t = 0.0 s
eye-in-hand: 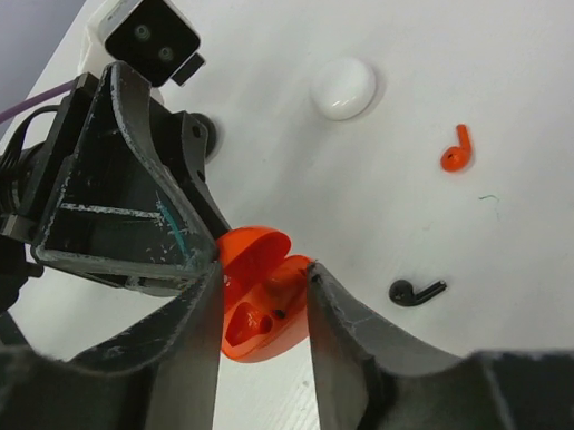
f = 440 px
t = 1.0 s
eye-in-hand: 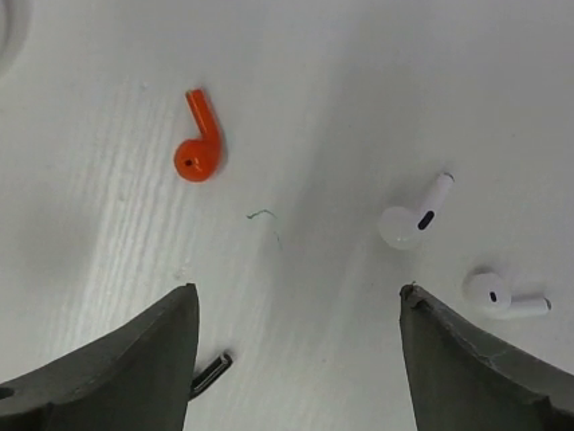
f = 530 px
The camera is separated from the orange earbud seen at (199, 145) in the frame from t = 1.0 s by 185mm.
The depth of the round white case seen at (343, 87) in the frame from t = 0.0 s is 312mm.
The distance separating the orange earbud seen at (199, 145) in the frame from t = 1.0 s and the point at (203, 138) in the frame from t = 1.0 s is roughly 5mm.
